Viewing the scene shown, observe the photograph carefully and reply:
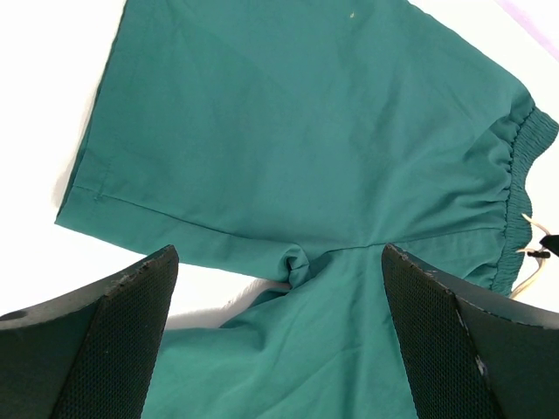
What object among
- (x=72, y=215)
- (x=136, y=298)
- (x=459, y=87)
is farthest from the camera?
(x=459, y=87)

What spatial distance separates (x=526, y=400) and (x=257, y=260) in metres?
0.252

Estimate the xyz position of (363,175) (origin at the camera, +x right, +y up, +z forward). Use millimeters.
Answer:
(89, 40, 352)

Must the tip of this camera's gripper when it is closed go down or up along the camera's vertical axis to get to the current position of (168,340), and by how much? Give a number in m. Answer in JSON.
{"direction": "down", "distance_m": 0.086}

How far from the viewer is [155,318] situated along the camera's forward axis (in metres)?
0.123

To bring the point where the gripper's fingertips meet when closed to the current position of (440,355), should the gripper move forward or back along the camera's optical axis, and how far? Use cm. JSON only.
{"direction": "back", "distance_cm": 5.5}

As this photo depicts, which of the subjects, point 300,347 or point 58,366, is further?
point 300,347

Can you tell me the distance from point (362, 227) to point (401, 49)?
20.0 centimetres

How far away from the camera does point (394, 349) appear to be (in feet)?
1.244

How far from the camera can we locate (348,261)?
348mm

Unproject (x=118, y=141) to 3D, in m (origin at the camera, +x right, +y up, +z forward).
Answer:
(-0.121, 0.054, 0.253)

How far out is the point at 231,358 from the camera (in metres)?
0.297

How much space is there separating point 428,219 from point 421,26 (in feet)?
0.723

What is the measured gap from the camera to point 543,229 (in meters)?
0.501

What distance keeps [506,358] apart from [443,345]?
2.7cm

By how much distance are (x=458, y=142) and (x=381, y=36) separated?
0.515ft

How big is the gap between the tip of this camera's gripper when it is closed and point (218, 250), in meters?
0.150

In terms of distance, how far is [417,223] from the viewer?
390 millimetres

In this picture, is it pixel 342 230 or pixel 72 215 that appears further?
pixel 342 230

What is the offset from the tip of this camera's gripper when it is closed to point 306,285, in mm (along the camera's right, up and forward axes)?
(28, -53, 178)

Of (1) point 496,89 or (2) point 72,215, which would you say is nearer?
(2) point 72,215

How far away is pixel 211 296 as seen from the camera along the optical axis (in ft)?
0.958

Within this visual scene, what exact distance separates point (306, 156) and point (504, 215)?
12.31 inches

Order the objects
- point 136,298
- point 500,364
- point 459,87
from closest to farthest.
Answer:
1. point 500,364
2. point 136,298
3. point 459,87

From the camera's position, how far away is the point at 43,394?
67mm

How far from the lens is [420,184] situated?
0.385m

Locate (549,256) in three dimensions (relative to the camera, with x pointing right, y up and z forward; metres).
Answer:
(0.419, -0.066, 0.509)
